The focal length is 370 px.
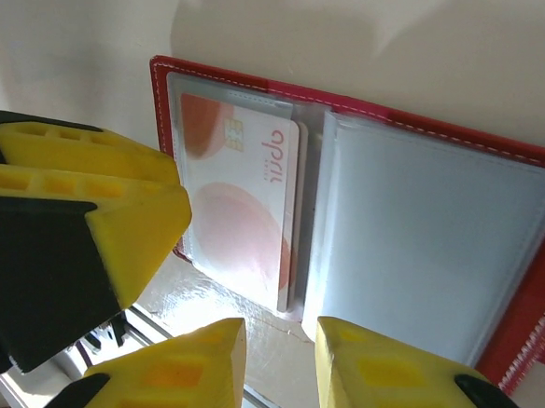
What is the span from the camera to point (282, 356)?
0.19 m

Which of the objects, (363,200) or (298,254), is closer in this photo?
(363,200)

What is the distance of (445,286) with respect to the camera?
0.10m

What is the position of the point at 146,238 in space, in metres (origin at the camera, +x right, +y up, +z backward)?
(-0.038, -0.011, -0.112)

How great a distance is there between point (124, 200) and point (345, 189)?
0.07 meters

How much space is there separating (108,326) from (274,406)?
18.4 cm

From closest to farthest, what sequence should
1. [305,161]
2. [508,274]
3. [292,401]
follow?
[508,274], [305,161], [292,401]

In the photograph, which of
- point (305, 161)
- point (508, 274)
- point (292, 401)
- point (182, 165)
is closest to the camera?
point (508, 274)

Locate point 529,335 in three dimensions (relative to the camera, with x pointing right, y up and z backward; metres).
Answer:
(0.071, -0.036, -0.099)

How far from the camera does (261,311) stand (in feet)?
0.61

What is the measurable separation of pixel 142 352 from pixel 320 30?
0.10m

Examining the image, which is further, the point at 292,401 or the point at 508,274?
the point at 292,401

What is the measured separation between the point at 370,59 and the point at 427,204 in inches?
1.70

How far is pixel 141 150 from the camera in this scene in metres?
0.15

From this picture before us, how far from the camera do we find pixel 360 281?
0.406 feet

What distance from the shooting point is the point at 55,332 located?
0.347ft

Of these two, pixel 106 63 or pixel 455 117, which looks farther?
pixel 106 63

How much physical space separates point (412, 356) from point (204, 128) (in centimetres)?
10.7

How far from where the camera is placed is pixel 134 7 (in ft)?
0.49

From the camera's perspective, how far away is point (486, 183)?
0.09m

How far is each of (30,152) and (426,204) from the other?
13.1cm

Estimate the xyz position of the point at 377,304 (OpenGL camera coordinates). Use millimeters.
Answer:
(35, -34, -123)

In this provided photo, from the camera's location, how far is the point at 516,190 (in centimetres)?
8.5
